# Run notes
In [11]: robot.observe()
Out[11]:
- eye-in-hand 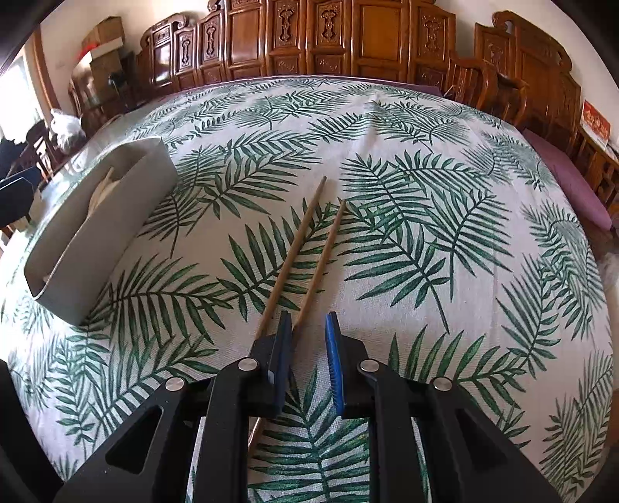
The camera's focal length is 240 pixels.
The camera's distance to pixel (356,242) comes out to 164 mm.
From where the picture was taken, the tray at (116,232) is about 162 mm away.
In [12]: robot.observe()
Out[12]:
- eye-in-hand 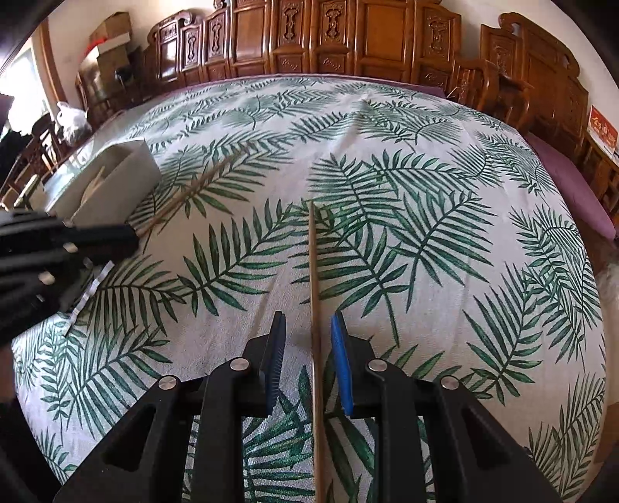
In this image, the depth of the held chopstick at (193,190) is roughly 211 mm.
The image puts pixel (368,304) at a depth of 136 mm.
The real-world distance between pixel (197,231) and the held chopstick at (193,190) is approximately 63 mm.
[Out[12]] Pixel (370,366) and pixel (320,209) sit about 131 mm from each other.
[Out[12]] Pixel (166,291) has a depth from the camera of 148 mm.
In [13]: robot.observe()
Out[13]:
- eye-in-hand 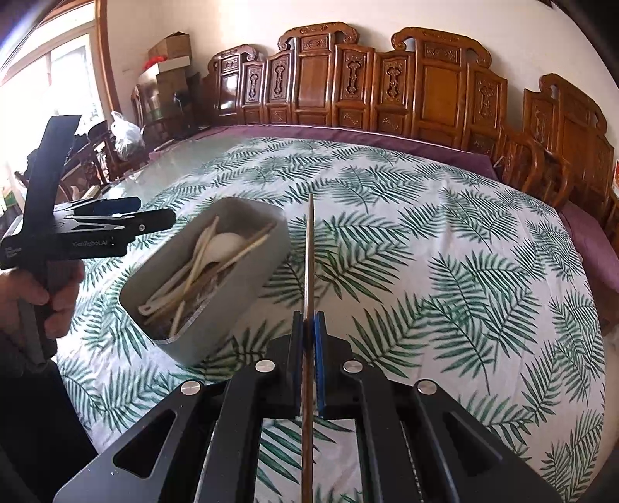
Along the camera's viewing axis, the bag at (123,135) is 1264 mm out.
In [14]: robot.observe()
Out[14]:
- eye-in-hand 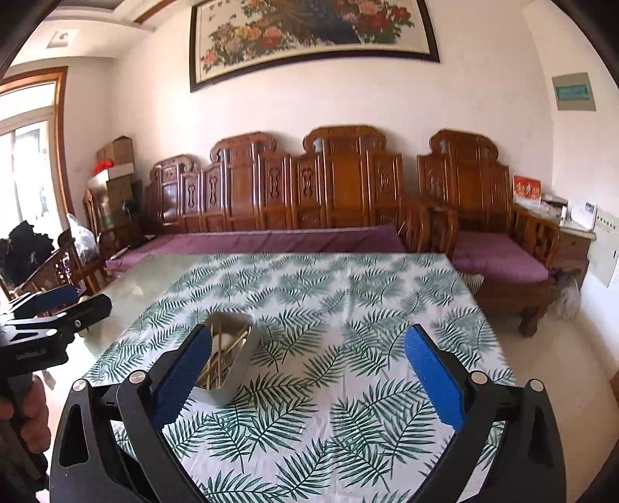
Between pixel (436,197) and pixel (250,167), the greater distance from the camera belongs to pixel (250,167).
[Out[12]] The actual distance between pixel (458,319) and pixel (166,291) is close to 197 mm.
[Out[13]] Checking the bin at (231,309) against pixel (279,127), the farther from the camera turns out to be pixel (279,127).
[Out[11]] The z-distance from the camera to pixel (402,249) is 159 mm.
